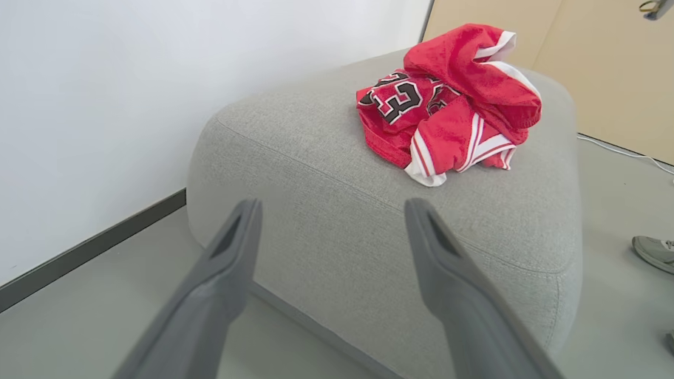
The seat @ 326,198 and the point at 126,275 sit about 16.9 inches from each other.
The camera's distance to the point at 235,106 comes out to 20.2 inches.
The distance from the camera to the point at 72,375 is 19.5 inches.
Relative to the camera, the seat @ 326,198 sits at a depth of 16.8 inches.
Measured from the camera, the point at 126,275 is 24.9 inches away.
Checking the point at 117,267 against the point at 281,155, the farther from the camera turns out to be the point at 117,267.
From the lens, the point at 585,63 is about 56.8 inches away.
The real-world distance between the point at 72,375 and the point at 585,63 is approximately 73.2 inches.
